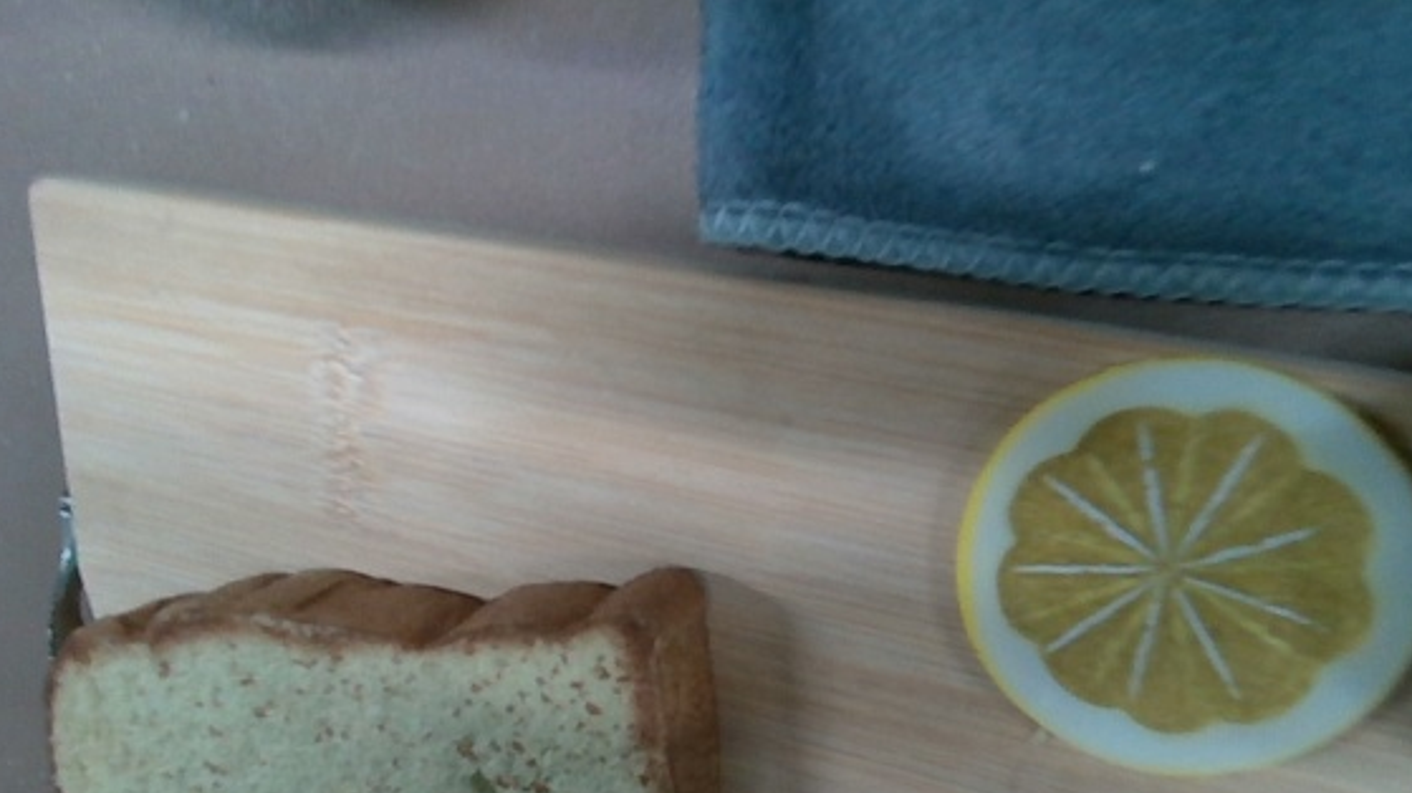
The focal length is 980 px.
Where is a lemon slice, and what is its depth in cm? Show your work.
Location: (1196, 554)
Edge pixels: (1197, 359), (1197, 771)
Apparent size = 771 - 359 = 412 px
Physical size: about 5.8 cm
Depth = focal length * physical size / apparent size = 980 * 5.8 / 412 = 13.8 cm
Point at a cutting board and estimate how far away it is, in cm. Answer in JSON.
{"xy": [476, 415], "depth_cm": 16.4}
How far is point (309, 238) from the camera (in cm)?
16.4
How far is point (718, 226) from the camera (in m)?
0.14
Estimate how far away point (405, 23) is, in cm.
15.7
